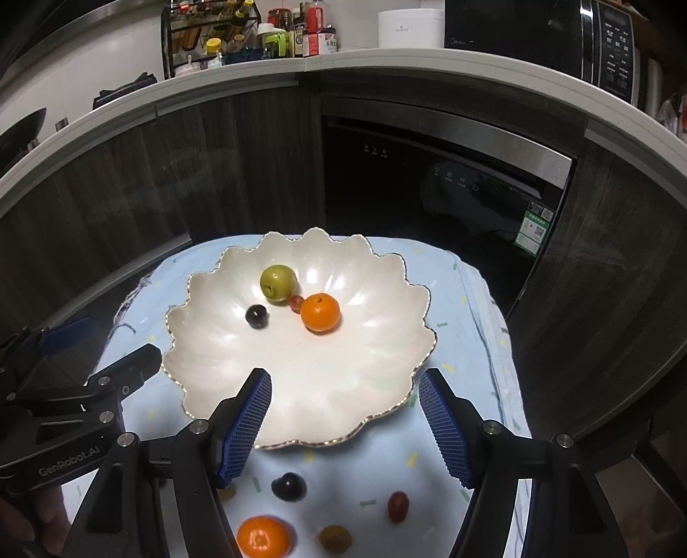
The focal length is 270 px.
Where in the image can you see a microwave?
[563,32]

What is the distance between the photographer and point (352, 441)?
223 millimetres

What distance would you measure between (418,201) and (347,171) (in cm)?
22.4

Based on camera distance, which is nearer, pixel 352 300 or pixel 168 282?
pixel 352 300

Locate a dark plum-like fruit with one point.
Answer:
(257,316)

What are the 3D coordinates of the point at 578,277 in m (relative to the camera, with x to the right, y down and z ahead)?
(0.361, -0.010, 0.304)

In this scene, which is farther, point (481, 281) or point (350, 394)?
point (481, 281)

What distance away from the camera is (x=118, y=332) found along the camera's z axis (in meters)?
0.305

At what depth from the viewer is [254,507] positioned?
0.555 feet

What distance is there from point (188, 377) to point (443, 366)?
0.271 metres

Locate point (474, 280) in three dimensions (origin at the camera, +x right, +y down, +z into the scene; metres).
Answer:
(0.192, 0.001, 0.369)

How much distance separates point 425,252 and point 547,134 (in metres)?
0.275

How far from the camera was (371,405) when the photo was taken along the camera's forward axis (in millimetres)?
223

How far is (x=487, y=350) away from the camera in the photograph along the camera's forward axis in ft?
0.948

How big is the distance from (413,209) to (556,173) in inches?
12.25

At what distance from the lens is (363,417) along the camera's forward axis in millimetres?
198

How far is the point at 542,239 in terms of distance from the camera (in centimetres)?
34.0

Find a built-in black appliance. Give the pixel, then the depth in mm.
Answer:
[430,179], 477 mm

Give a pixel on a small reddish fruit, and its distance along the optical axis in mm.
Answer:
(296, 303), 329 mm

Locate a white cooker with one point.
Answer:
(409,27)

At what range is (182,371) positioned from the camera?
225 mm

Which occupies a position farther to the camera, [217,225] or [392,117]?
[217,225]
